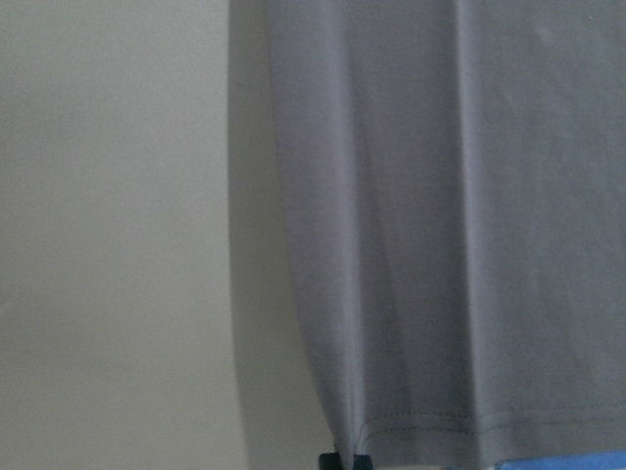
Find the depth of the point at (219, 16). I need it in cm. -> 20 centimetres.
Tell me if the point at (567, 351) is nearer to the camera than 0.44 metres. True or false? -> True.
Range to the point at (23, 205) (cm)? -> 17 centimetres.
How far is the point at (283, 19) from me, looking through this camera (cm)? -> 20 centimetres.
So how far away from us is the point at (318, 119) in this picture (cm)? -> 19 centimetres.
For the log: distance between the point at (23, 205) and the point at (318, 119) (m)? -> 0.12 metres.
